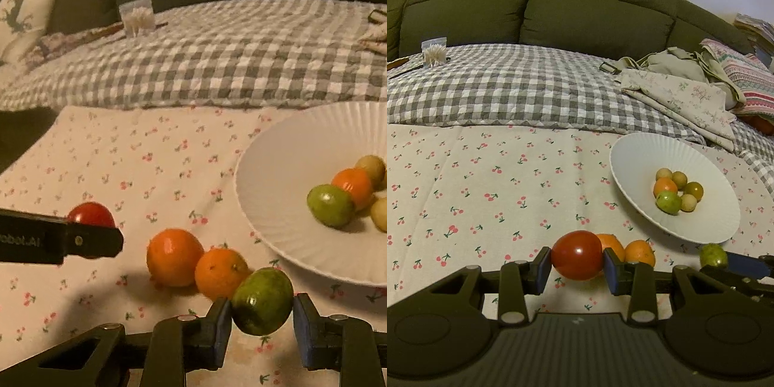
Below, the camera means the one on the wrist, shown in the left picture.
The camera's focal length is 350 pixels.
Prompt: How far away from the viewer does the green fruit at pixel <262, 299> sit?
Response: 13 cm

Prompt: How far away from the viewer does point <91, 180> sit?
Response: 41 cm

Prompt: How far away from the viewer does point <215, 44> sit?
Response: 49 cm

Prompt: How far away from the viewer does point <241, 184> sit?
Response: 26 cm

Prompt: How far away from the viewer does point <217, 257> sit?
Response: 22 cm

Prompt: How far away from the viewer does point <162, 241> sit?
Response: 24 cm

